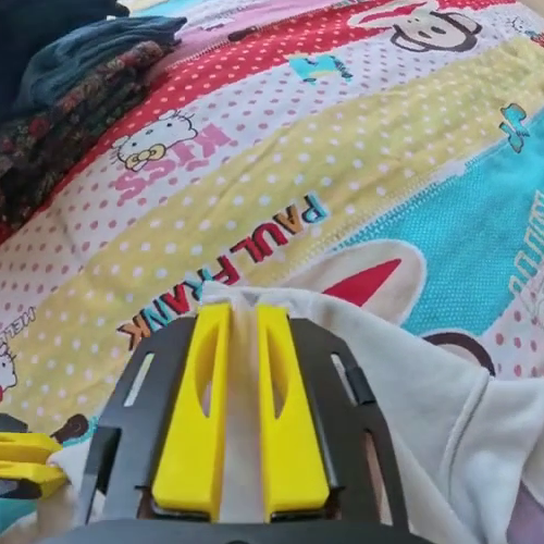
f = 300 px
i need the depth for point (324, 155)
245mm
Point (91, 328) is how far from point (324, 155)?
231mm
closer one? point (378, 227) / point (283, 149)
point (378, 227)
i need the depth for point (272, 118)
269mm
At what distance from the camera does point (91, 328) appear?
204mm
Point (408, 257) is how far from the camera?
204mm
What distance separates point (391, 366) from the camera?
163mm
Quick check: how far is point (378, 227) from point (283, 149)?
103mm
